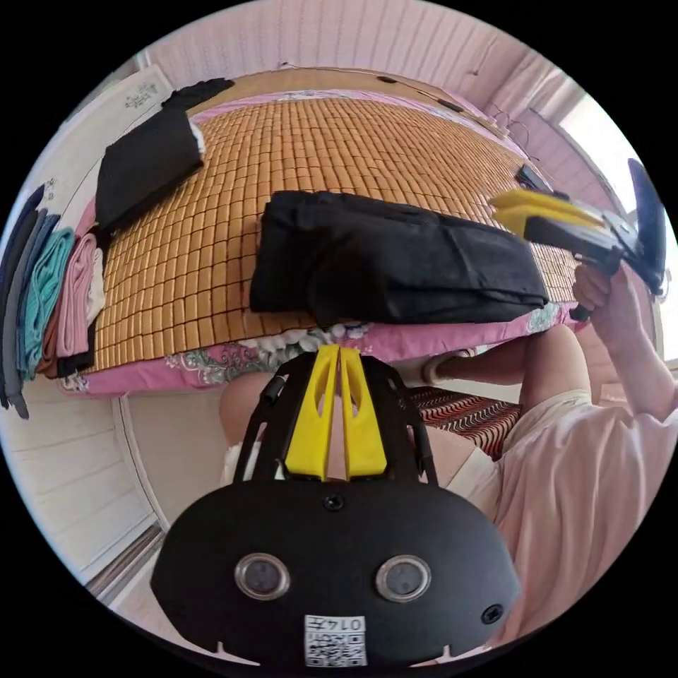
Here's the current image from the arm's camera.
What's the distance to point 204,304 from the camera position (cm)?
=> 23.5 cm
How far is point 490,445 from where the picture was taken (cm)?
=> 27.5 cm
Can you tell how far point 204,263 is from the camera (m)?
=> 0.242 m
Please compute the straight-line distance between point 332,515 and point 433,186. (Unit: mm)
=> 519 mm
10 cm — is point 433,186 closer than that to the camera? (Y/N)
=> N
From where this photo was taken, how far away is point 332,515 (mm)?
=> 42 mm
